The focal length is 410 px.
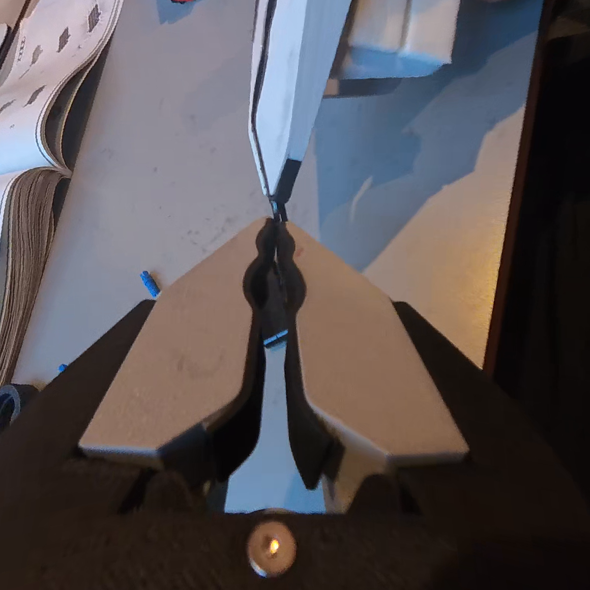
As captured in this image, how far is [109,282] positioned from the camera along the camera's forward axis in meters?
0.260

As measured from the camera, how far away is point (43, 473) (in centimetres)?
6.2

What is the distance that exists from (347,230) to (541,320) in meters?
0.114

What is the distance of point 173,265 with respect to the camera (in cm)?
23.4

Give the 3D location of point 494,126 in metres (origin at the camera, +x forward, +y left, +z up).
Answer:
(0.162, -0.079, 0.068)

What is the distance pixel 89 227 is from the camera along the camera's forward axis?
28.7 centimetres

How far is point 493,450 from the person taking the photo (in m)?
0.069

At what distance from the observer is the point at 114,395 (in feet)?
0.240

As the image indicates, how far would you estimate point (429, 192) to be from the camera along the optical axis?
17.0 centimetres

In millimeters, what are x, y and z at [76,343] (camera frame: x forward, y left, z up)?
(261, 142, -29)

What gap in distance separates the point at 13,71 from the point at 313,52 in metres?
0.507

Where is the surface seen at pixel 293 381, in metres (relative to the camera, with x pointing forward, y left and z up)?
(0.078, 0.001, -0.015)

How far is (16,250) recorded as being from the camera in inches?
11.22

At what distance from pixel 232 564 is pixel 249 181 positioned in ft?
0.642

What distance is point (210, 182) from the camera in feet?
0.772
